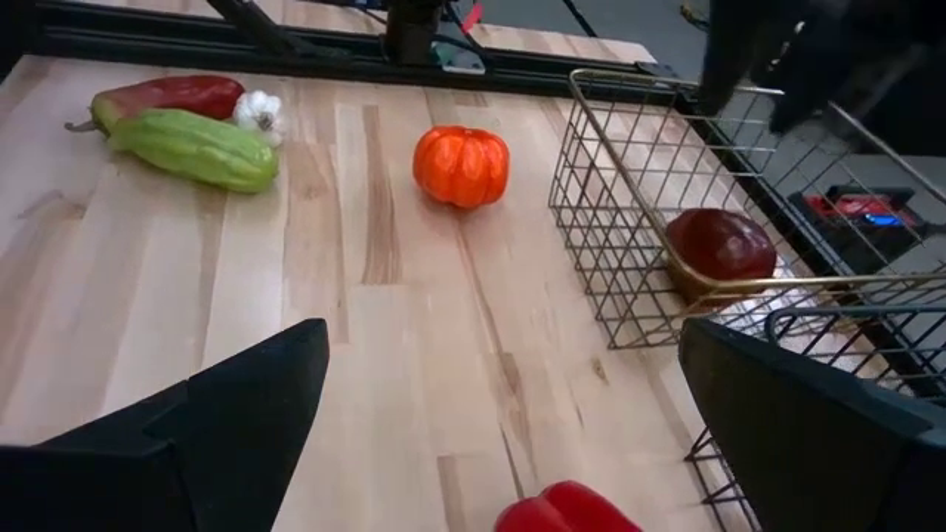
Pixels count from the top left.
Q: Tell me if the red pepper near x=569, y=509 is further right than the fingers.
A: Yes.
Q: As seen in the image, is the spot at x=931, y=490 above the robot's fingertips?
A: No.
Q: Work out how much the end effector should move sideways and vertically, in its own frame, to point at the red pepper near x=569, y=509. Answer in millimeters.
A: 36 right / 134 down
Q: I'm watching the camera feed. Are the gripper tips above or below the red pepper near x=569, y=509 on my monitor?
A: Above.
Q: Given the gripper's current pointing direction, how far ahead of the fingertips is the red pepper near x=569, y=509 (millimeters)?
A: 76
